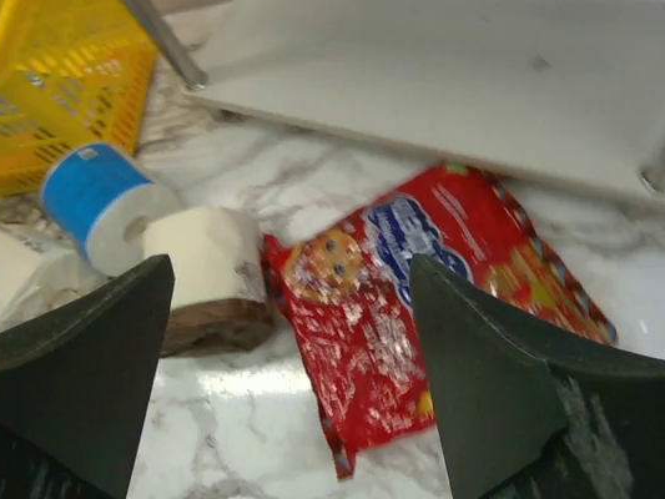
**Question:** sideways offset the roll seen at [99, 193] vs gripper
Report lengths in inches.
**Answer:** left by 7.8 in

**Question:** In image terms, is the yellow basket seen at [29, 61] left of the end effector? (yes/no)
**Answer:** yes

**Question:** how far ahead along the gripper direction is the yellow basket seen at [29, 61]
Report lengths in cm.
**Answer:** 31.7 cm

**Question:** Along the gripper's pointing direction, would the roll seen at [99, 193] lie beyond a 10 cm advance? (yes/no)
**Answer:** yes

